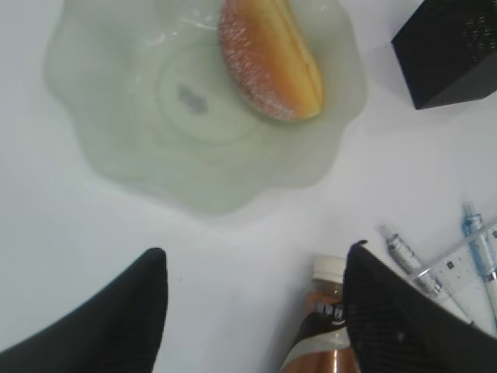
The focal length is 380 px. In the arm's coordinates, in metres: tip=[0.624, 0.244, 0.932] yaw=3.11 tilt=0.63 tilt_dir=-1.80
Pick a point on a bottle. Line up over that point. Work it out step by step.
Bottle: pixel (321, 350)
Going straight down, the gripper lands at: (219, 272)
Offset right in the image ~ 0.061 m
Offset up in the image ~ -0.045 m
Image right, in the arm's axes = (cos(yaw), sin(yaw)) = (cos(3.11), sin(3.11)) = (-1.000, 0.032)
Image up, in the arm's axes = (-sin(yaw), cos(yaw)) = (-0.032, -1.000)
Move = offset right * image right + offset up * image up = 0.061 * (-1.000, 0.032) + (-0.045) * (-0.032, -1.000) = (-0.060, 0.047) m
Target = tip + move = (0.624, 0.244) + (-0.060, 0.047) = (0.564, 0.291) m
Distance to move = sqrt((-0.060)**2 + 0.047**2) = 0.076 m
Lined up to begin with (within 0.02 m)? 0.076 >= 0.02, so no
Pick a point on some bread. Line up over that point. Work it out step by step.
Bread: pixel (269, 61)
Going straight down, the gripper lands at: (219, 272)
Offset right in the image ~ 0.027 m
Offset up in the image ~ 0.141 m
Image right, in the arm's axes = (cos(yaw), sin(yaw)) = (cos(3.11), sin(3.11)) = (-1.000, 0.032)
Image up, in the arm's axes = (-sin(yaw), cos(yaw)) = (-0.032, -1.000)
Move = offset right * image right + offset up * image up = 0.027 * (-1.000, 0.032) + 0.141 * (-0.032, -1.000) = (-0.032, -0.140) m
Target = tip + move = (0.624, 0.244) + (-0.032, -0.140) = (0.592, 0.104) m
Distance to move = sqrt((-0.032)**2 + (-0.140)**2) = 0.144 m
Lined up to begin with (within 0.02 m)? 0.144 >= 0.02, so no
